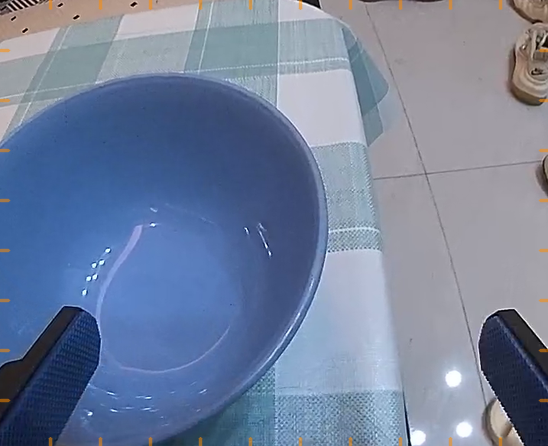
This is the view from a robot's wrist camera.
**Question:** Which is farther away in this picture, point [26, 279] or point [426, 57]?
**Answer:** point [426, 57]

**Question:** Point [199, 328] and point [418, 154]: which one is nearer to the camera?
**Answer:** point [199, 328]

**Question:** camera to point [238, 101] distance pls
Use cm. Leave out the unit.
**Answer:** 22.2

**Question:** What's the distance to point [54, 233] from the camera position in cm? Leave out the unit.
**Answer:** 24.2

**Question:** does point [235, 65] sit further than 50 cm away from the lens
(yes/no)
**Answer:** no

